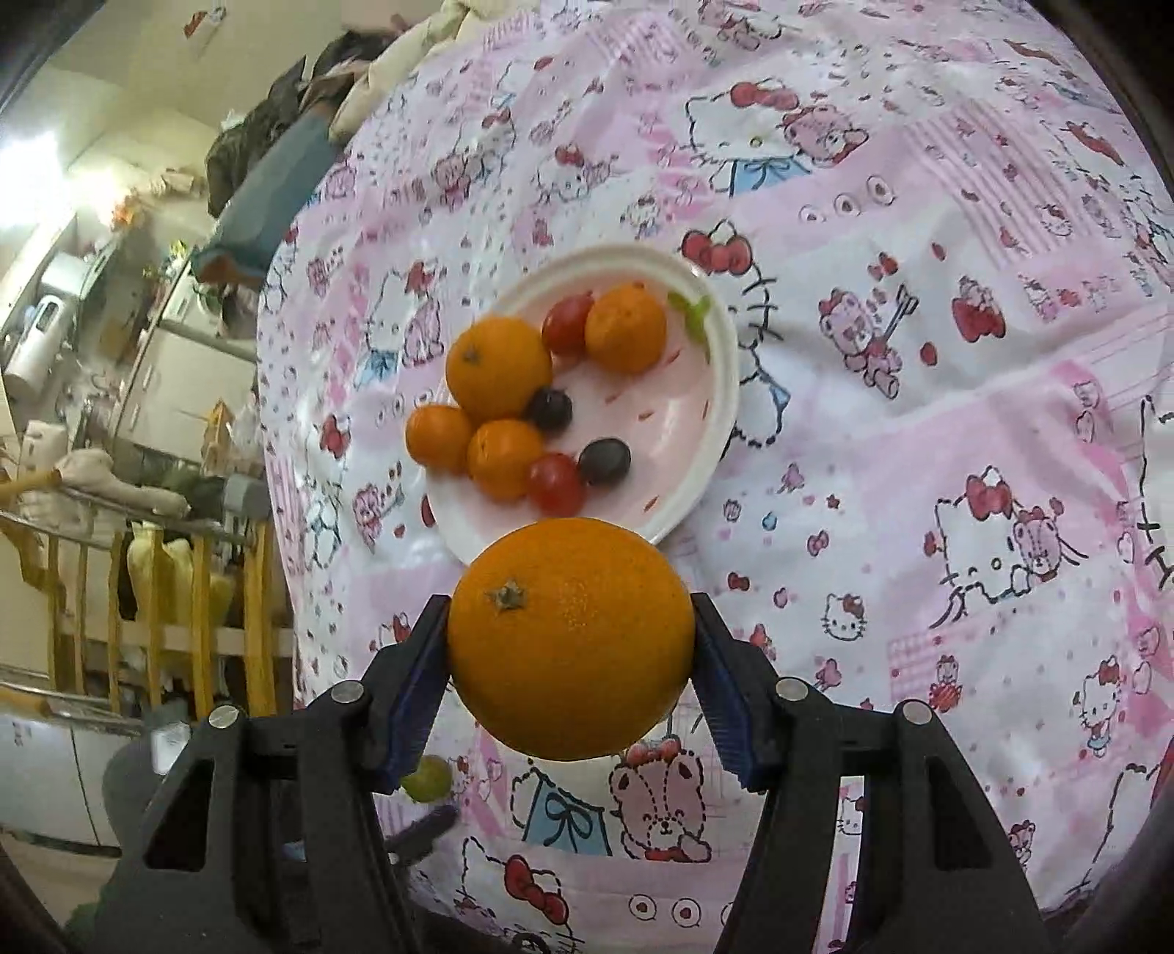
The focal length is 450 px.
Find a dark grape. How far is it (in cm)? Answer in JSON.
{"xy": [605, 461], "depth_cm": 21.5}
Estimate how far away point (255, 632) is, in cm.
118.1
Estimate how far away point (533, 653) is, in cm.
9.2
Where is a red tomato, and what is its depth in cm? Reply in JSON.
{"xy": [556, 492], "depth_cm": 22.1}
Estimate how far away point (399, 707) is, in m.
0.073
